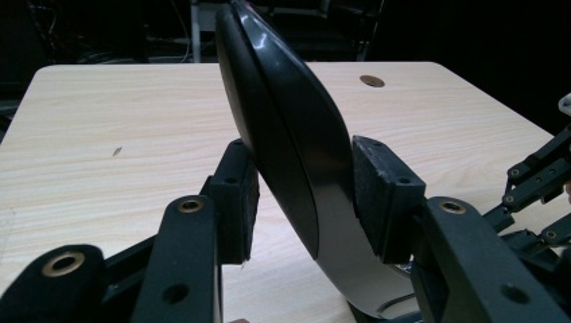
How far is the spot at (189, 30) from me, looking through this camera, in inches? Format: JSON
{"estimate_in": 70.9}
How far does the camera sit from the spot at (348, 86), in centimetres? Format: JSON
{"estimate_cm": 53.5}
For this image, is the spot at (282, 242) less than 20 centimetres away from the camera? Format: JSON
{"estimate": false}
